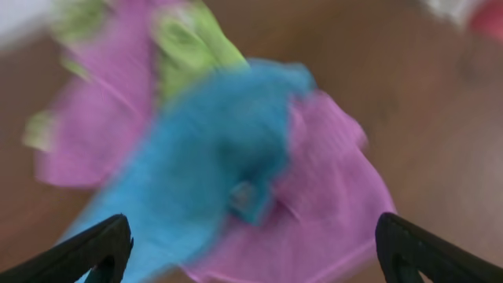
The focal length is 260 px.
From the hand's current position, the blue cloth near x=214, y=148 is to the left.
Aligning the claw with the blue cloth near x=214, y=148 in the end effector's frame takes 33mm to the left and 35mm down.
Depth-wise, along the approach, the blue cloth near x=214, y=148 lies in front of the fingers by 141mm.
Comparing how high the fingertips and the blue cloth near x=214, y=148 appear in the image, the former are lower.
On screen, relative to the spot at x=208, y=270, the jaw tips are higher.
